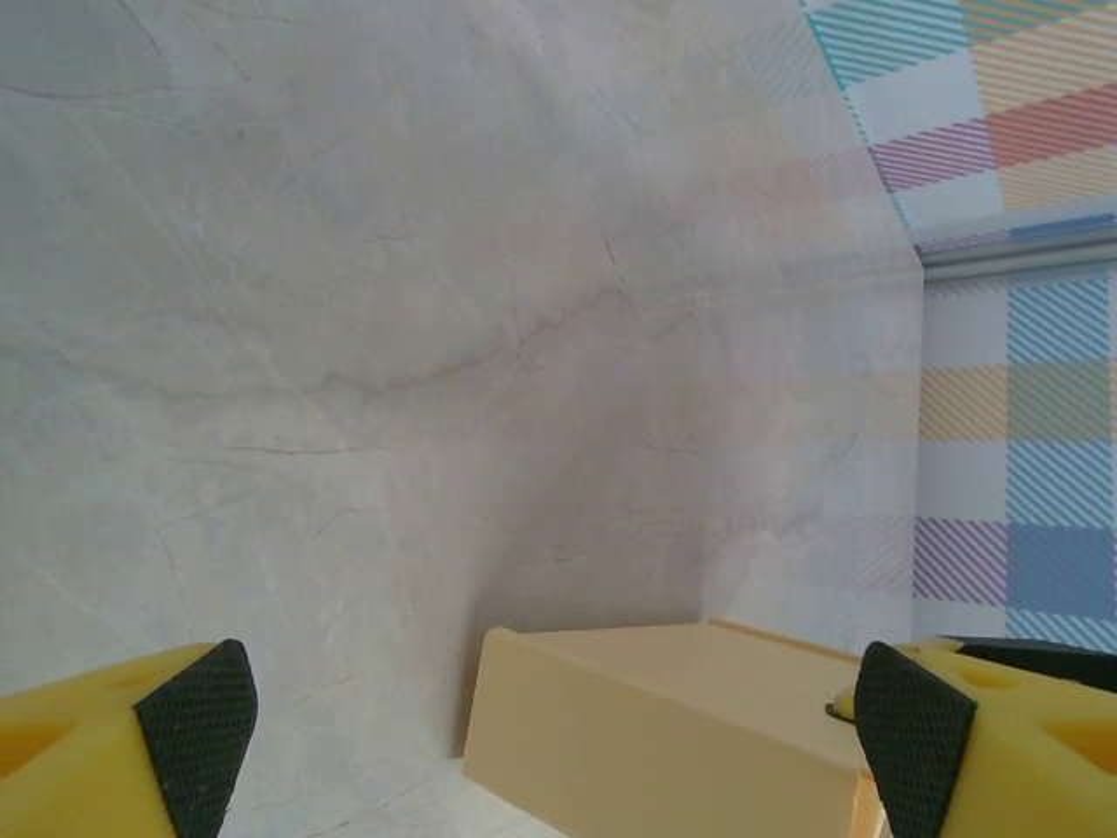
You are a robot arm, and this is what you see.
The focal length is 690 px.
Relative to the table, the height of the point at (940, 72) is 5.8 cm.
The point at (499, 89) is 0.0 cm above the table.
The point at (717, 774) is 7.8 cm above the table.
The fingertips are 8.5 cm off the table.
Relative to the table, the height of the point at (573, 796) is 4.1 cm.
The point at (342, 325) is 0.0 cm above the table.
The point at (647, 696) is 6.0 cm above the table.
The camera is 14.3 cm above the table.
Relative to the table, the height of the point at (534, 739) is 2.8 cm.
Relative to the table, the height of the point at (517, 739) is 2.3 cm.
